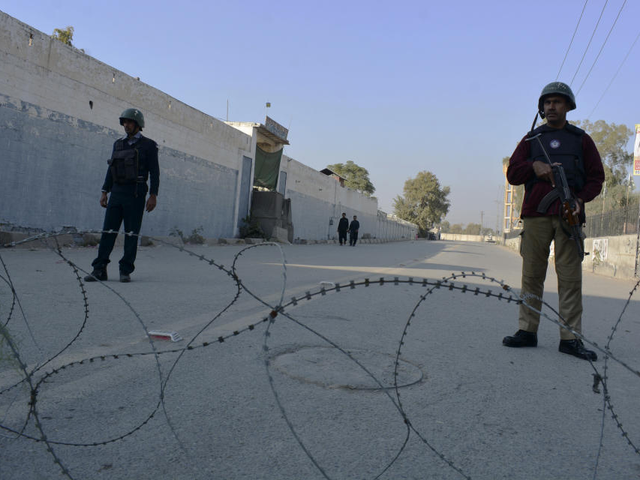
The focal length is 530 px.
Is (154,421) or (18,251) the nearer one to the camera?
(154,421)

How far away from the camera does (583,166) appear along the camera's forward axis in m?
3.99

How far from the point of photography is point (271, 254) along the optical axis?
13.3m

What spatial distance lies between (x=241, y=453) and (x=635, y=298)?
872cm

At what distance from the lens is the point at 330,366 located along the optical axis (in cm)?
326

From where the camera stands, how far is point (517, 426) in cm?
248

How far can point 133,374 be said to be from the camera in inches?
115

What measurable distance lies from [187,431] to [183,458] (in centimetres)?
24

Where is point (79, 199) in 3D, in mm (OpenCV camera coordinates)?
(-5633, -957, 12652)

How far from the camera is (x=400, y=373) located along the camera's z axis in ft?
10.6

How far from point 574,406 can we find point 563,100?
2.32 metres

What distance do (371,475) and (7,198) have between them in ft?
36.2

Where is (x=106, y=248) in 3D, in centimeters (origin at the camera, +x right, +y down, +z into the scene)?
(-243, 10, 617)

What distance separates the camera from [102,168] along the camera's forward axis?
43.6 ft

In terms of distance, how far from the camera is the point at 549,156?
13.2ft

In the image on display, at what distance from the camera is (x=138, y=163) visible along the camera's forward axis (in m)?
6.42

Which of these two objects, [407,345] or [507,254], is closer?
[407,345]

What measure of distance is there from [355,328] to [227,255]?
9218 millimetres

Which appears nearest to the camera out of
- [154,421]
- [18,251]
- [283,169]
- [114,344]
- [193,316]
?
[154,421]

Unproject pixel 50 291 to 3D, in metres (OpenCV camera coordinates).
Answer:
(-2.69, 0.51, 5.41)

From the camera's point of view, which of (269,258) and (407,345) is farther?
(269,258)

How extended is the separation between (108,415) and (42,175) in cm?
1077

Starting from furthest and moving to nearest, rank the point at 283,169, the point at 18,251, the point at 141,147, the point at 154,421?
the point at 283,169 > the point at 18,251 > the point at 141,147 > the point at 154,421
